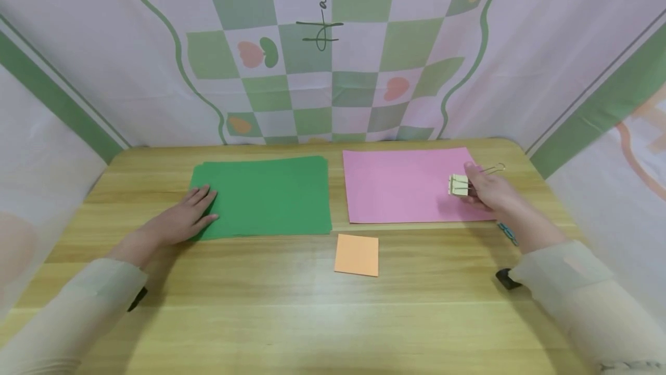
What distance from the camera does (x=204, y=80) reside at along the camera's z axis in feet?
1.541

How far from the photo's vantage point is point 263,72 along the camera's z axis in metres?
0.451

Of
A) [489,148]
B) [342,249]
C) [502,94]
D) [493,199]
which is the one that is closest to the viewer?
[493,199]

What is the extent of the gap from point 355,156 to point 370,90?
16.6cm

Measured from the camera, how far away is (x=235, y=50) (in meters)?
0.411

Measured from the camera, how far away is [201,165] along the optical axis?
0.596 meters

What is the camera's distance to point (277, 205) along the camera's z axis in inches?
20.33

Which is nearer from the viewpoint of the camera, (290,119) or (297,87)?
(297,87)

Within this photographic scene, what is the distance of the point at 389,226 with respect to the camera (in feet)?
1.562

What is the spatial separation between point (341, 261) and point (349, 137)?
0.337 metres

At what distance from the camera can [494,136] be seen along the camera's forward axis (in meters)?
0.615

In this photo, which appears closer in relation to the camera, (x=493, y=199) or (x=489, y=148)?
(x=493, y=199)

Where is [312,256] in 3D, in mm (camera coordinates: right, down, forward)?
(-15, 139, 452)

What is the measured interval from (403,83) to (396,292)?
42.1cm

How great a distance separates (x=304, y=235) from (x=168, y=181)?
35.1cm

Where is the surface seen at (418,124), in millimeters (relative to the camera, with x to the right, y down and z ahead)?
(232, -165, 589)

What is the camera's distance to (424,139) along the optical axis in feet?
2.063

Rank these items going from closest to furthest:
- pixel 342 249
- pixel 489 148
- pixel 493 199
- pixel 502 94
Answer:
pixel 493 199 → pixel 342 249 → pixel 502 94 → pixel 489 148

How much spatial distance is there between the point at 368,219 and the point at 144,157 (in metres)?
0.563

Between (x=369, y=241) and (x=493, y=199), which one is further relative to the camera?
(x=369, y=241)

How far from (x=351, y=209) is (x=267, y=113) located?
294 millimetres

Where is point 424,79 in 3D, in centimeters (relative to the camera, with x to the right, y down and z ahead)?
(20.2, -23.3, 48.2)

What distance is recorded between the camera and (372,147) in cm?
61.3
